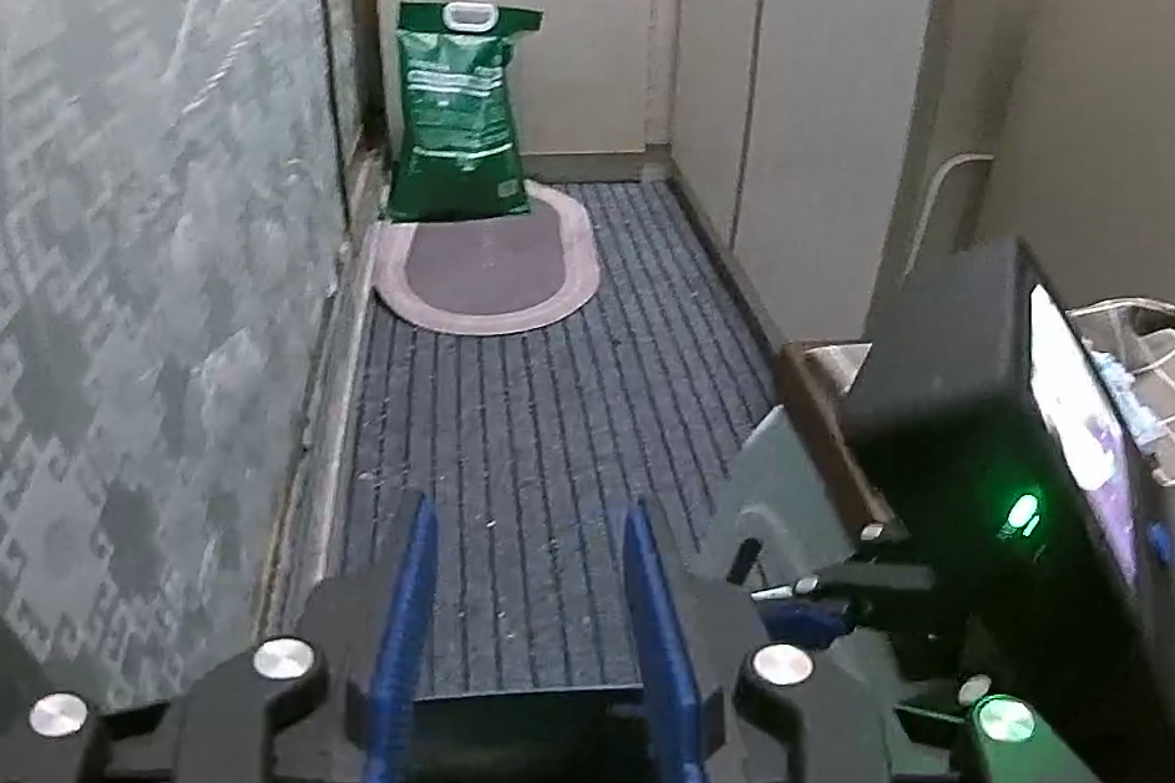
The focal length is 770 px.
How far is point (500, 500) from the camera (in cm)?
87.5
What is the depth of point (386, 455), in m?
0.94
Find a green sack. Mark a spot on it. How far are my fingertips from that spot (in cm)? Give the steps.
Where the fingertips would meet: at (524, 522), depth ~ 13.1 cm
Green sack: at (460, 146), depth ~ 139.1 cm
Forward = object depth - fingertip depth = 139.1 - 13.1 = 126.0 cm
Right of the fingertips ~ -12.1 cm
Down from the fingertips ~ -36.0 cm
Straight-line distance = sqrt(forward**2 + right**2 + down**2) = sqrt(126.0**2 + (-12.1)**2 + (-36.0)**2) = 131.6 cm
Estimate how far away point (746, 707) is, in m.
0.07
